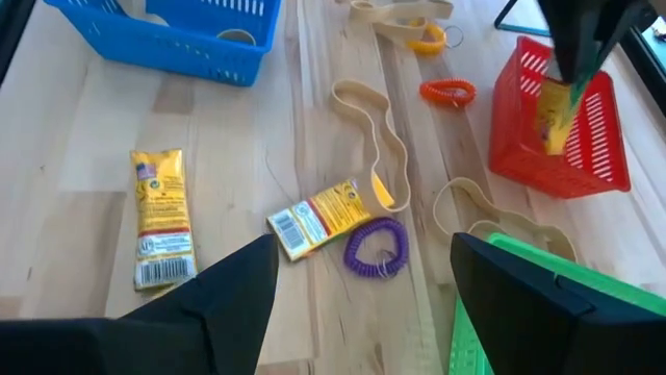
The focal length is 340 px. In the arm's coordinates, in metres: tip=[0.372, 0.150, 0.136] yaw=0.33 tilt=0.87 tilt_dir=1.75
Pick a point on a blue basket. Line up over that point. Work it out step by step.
Blue basket: pixel (167, 38)
Where the gripper would land: (318, 311)
Error right in the image ≈ -0.128 m
Error up in the image ≈ 0.177 m
Image right, in the arm's axes = (cos(yaw), sin(yaw)) = (cos(0.33), sin(0.33)) = (0.946, 0.324)
Image up, in the arm's axes = (-sin(yaw), cos(yaw)) = (-0.324, 0.946)
Move = error right × image right + error up × image up = -0.128 × (0.946, 0.324) + 0.177 × (-0.324, 0.946) = (-0.178, 0.126) m
Goal = tip + move = (0.372, 0.150) + (-0.178, 0.126) = (0.194, 0.276) m
Distance to move = √((-0.178)² + 0.126²) = 0.218 m
Lined up to begin with (within 0.02 m)? 0.218 ≥ 0.02, so no
